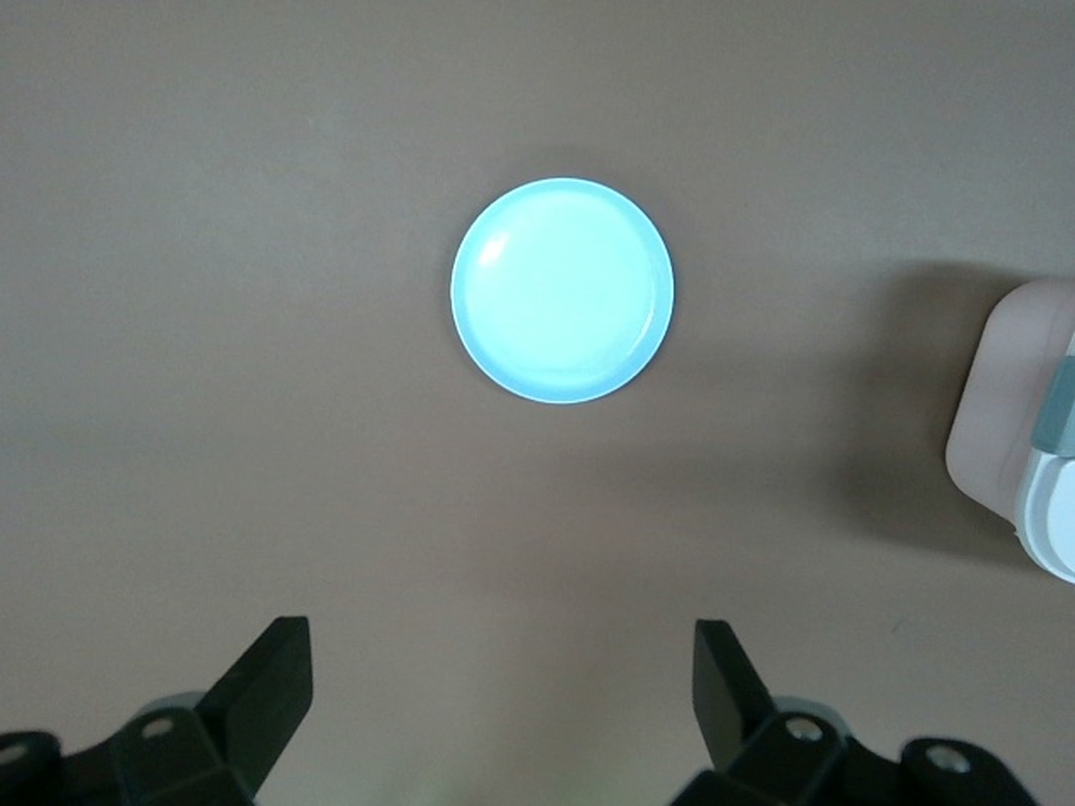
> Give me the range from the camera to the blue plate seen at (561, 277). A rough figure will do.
56 cm
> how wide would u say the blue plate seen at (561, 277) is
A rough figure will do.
19 cm
